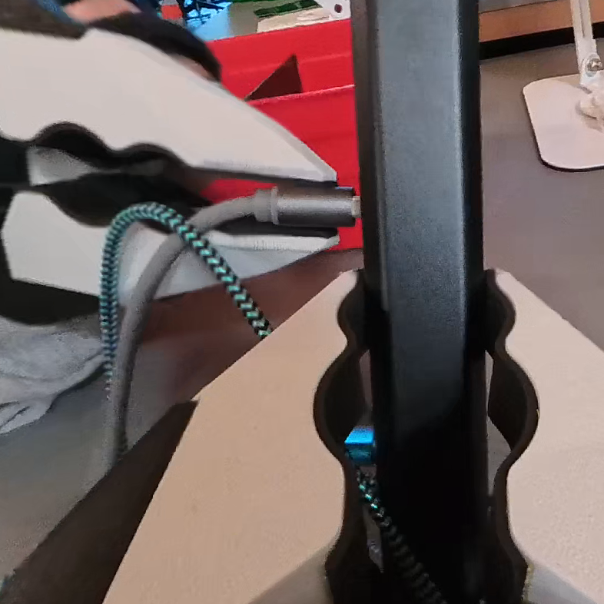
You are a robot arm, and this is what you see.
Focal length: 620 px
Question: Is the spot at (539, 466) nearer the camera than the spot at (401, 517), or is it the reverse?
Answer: the spot at (539, 466)

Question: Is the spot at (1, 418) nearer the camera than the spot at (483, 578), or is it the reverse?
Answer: the spot at (483, 578)

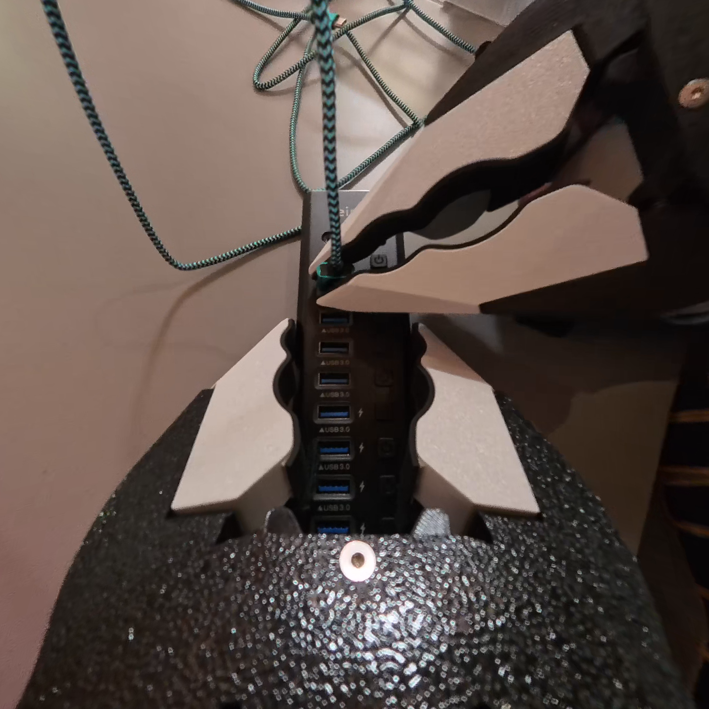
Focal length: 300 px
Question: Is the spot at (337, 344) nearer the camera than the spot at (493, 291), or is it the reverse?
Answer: the spot at (493, 291)

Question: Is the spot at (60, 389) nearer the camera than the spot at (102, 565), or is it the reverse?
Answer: the spot at (102, 565)

